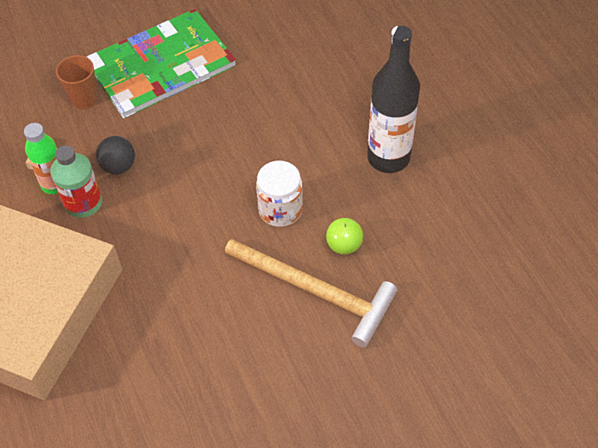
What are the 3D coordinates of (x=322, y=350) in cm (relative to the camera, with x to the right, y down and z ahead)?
(3.6, 19.5, 142.4)

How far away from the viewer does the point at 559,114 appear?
1.672 meters

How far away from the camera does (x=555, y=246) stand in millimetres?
1519

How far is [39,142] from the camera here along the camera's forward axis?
4.901 feet

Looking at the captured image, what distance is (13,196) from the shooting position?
159.3cm

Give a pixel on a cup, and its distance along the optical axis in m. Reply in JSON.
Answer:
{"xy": [78, 81], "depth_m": 1.701}

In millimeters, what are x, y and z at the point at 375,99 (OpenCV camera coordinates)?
(122, -198, 1474)

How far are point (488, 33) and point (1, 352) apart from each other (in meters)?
1.067

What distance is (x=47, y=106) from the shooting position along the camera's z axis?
1703 millimetres

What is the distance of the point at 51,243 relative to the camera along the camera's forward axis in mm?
1448

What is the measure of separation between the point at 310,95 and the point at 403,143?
245 millimetres

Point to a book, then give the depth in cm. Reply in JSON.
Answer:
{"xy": [160, 63], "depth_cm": 173.7}

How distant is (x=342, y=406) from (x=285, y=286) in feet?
0.732

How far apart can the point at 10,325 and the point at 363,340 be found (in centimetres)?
52.7

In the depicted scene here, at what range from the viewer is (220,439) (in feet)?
4.424

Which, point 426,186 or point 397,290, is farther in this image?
point 426,186

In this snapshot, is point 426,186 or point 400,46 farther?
point 426,186

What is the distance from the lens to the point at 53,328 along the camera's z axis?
4.483 feet

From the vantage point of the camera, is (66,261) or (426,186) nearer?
(66,261)
